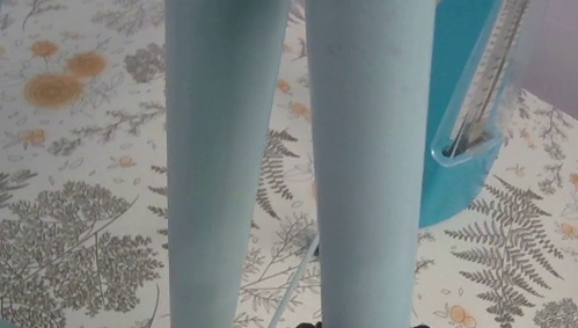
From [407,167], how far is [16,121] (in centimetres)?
39.5

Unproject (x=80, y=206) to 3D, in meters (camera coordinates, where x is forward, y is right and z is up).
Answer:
(0.353, -0.137, -0.029)

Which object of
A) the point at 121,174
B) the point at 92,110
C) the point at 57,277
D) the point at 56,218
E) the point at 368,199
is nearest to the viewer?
the point at 368,199

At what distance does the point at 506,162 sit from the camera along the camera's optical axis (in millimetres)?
460

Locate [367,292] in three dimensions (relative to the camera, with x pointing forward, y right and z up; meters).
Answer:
(0.071, 0.011, -0.019)

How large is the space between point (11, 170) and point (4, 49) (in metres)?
0.136

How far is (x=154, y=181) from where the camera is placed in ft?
1.240

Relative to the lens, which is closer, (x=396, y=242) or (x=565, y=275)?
(x=396, y=242)

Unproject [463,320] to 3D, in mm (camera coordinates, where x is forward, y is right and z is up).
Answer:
(338, 123, -110)

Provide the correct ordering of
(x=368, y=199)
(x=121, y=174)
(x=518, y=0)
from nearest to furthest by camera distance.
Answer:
(x=368, y=199) < (x=518, y=0) < (x=121, y=174)

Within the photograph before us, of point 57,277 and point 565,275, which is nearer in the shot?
point 57,277

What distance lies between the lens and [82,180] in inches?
14.49

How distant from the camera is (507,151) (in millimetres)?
473

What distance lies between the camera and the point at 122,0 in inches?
20.60

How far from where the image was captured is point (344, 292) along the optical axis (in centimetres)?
7.3

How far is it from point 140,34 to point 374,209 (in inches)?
18.47

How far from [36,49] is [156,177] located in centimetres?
17.3

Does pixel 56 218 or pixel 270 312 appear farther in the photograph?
pixel 56 218

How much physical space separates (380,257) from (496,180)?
1.351 feet

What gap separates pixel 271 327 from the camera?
31.2 cm

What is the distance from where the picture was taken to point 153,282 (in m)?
0.324

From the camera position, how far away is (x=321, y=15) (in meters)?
0.058

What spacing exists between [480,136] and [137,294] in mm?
262
